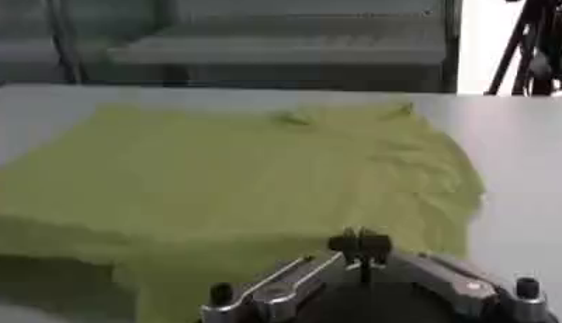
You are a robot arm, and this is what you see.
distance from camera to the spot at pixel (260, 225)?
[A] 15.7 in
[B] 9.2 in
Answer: [A]
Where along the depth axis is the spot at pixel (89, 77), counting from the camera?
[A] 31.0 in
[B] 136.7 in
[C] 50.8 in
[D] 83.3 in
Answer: [C]
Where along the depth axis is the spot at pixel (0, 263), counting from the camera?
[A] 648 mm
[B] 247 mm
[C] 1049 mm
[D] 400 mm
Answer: [D]
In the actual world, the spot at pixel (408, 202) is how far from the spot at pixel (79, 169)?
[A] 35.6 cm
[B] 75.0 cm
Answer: [A]
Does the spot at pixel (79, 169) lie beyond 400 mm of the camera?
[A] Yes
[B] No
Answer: [A]
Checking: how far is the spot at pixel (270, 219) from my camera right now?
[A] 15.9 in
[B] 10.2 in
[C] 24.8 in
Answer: [A]
